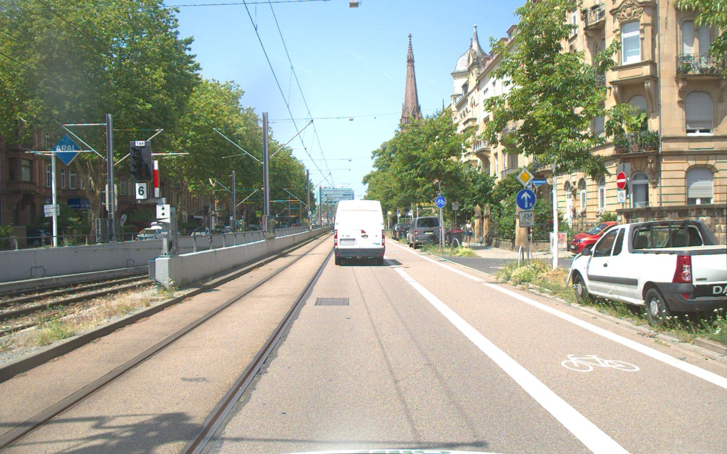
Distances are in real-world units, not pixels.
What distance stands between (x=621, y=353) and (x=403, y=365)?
283 cm

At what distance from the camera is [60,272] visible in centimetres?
2541

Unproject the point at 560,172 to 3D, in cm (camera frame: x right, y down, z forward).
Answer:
(489, -124, 1562)

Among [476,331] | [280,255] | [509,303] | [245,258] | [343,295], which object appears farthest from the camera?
[280,255]

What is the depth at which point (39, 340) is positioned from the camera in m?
7.53

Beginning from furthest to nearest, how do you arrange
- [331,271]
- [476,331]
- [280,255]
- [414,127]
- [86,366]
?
[414,127] → [280,255] → [331,271] → [476,331] → [86,366]

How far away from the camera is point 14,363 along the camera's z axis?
6.38 metres

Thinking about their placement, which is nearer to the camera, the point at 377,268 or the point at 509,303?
the point at 509,303

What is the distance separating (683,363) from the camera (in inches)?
276

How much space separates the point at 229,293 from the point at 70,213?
169 ft

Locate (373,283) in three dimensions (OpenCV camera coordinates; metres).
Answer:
(0.12, 1.56, 16.51)

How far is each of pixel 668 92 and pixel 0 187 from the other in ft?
182

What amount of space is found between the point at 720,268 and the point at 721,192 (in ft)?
87.8

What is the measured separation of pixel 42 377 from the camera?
6266 millimetres

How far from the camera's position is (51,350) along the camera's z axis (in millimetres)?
7112

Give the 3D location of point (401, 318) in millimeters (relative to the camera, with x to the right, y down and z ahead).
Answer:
(536, 1525, 10252)

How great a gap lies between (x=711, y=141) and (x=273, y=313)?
2905cm

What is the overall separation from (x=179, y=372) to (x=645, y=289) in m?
7.15

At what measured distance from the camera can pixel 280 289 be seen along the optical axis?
14.9 metres

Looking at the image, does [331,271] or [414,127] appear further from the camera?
[414,127]

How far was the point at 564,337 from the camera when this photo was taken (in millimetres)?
8639

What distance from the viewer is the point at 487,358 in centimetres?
715

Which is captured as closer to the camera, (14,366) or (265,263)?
(14,366)
